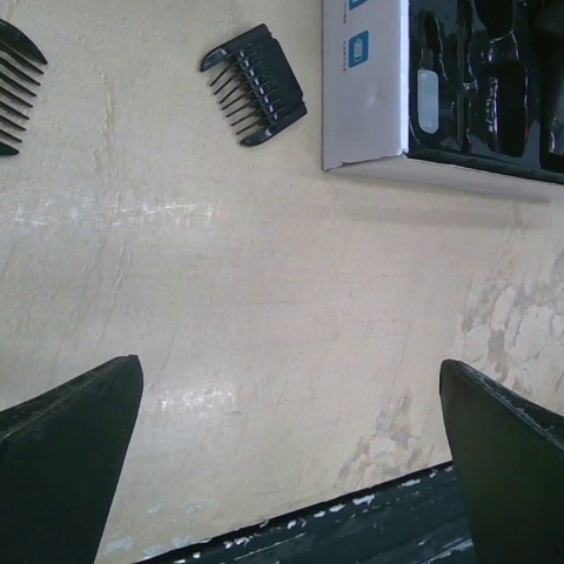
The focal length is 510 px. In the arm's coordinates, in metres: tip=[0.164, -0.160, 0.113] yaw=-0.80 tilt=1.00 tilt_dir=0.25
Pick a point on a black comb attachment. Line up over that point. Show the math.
Black comb attachment: at (257, 88)
Going straight down, the gripper lands at: (152, 333)
Gap right in the picture ≈ 0.048 m
Gap up in the picture ≈ 0.119 m
Picture right, in the arm's axes = (cos(yaw), sin(yaw)) = (cos(-0.80), sin(-0.80)) = (0.697, -0.717)
Picture up, in the arm's axes = (-sin(yaw), cos(yaw)) = (0.717, 0.697)
Move = gap right × picture right + gap up × picture up = 0.048 × (0.697, -0.717) + 0.119 × (0.717, 0.697) = (0.119, 0.049) m
Target = tip + move = (0.164, -0.160) + (0.119, 0.049) = (0.283, -0.111) m
Distance to move = √(0.119² + 0.049²) = 0.129 m
Lined up before the move (within 0.02 m)? 0.129 ≥ 0.02, so no
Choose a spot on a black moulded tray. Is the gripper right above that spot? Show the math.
Black moulded tray: at (475, 44)
Going straight down, the gripper lands at: (152, 333)
Gap right in the picture ≈ 0.167 m
Gap up in the picture ≈ 0.159 m
Picture right, in the arm's axes = (cos(yaw), sin(yaw)) = (cos(-0.80), sin(-0.80)) = (0.697, -0.717)
Picture up, in the arm's axes = (-sin(yaw), cos(yaw)) = (0.717, 0.697)
Move = gap right × picture right + gap up × picture up = 0.167 × (0.697, -0.717) + 0.159 × (0.717, 0.697) = (0.230, -0.009) m
Target = tip + move = (0.164, -0.160) + (0.230, -0.009) = (0.394, -0.169) m
Distance to move = √(0.230² + (-0.009)²) = 0.230 m
Lined up (within 0.02 m)? 0.230 ≥ 0.02, so no
